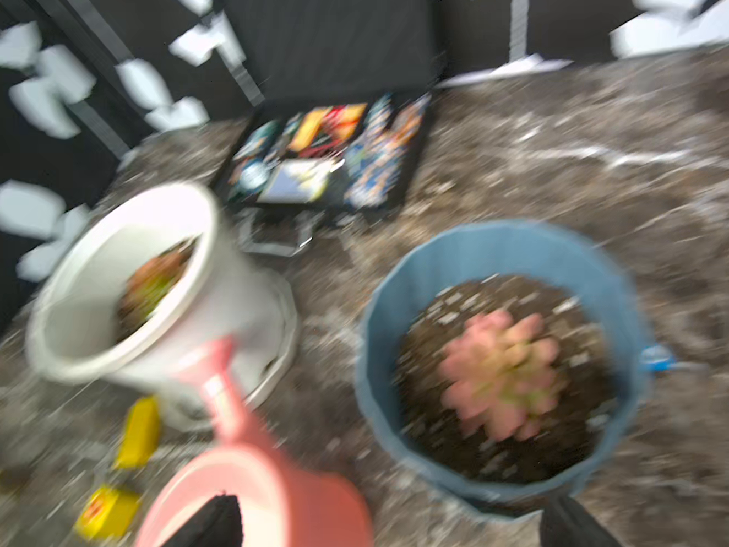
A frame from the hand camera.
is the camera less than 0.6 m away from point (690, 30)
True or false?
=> true
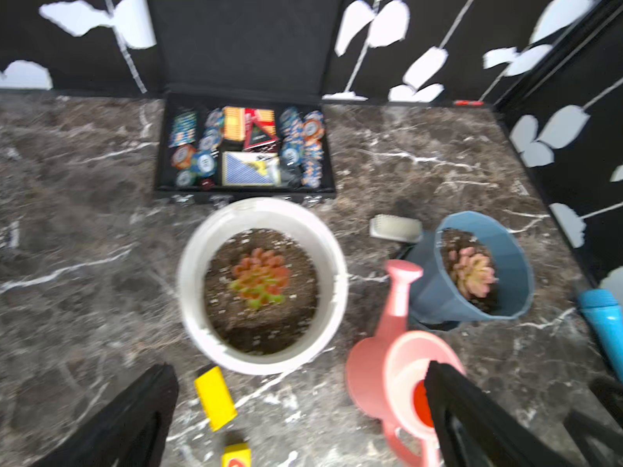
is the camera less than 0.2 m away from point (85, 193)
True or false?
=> false
